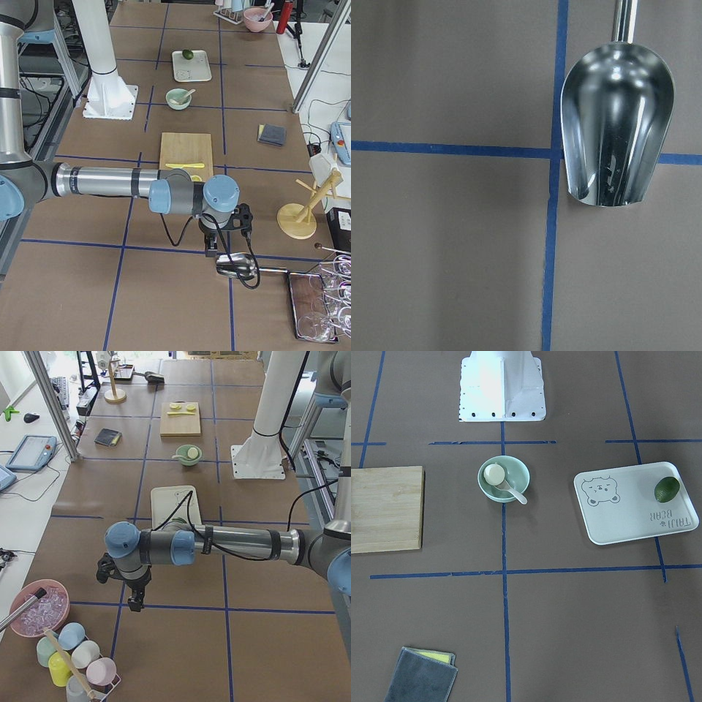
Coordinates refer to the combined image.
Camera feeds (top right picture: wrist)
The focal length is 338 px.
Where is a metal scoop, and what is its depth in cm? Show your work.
Position in the image: (616, 131)
Opposite edges: (560, 103), (672, 103)
Apparent span = 672 - 560 = 112 px
True span ~ 9.7 cm
Depth = focal length * true span / apparent span = 338 * 9.7 / 112 = 29.3 cm
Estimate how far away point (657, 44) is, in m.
0.329
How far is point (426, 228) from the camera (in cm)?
34.9
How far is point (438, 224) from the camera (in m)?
0.348
